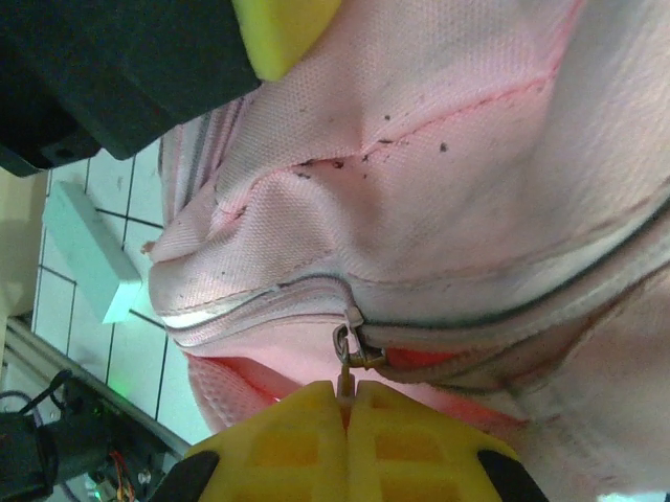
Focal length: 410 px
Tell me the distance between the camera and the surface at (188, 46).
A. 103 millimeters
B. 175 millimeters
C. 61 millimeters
C
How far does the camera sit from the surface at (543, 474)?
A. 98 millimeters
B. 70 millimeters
A
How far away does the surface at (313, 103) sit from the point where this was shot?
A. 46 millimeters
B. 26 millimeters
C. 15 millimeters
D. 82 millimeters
D
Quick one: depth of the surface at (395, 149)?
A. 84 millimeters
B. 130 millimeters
A
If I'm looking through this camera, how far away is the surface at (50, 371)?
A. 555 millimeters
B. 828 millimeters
A
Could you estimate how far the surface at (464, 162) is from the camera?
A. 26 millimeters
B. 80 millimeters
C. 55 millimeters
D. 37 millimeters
B
